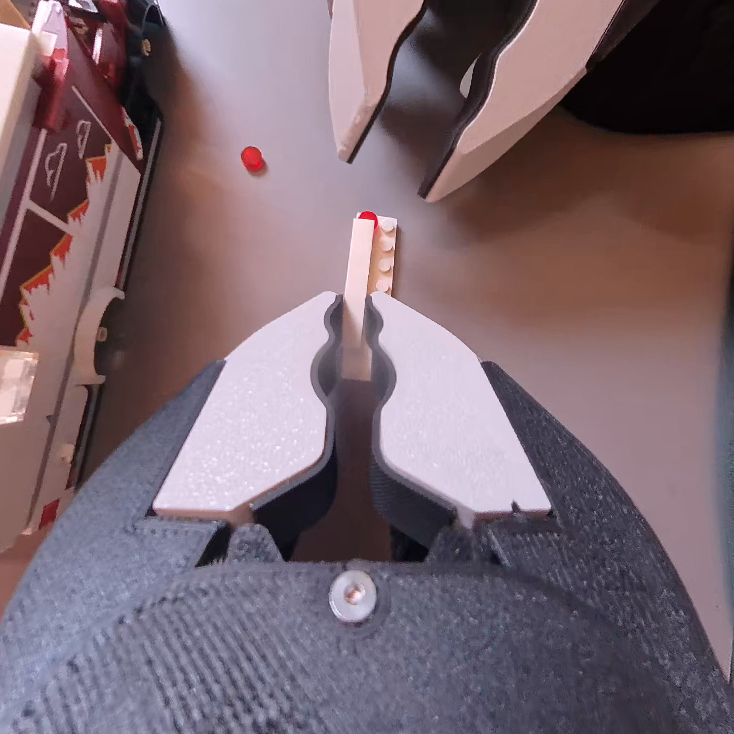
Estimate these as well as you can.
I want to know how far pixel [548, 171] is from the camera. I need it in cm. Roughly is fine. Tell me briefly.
Approximately 17 cm.
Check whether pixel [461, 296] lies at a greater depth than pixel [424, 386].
Yep.
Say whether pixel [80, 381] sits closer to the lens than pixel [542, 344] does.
Yep.
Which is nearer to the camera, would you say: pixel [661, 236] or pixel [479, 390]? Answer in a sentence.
Pixel [479, 390] is nearer the lens.
